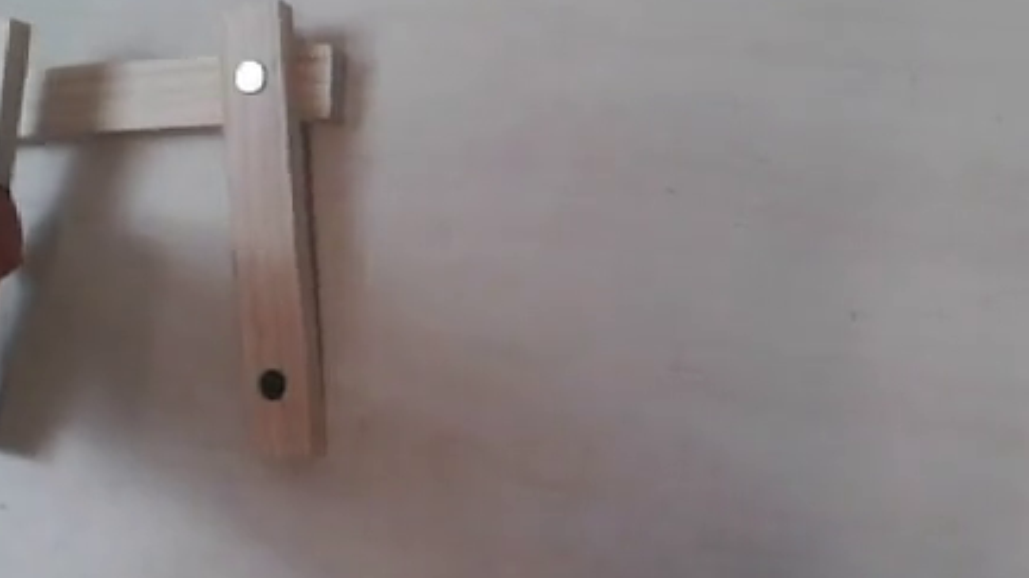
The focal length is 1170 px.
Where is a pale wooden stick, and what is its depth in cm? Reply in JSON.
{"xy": [262, 132], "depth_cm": 28.1}
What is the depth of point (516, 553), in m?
0.266
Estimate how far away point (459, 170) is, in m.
0.279
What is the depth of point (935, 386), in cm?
24.2
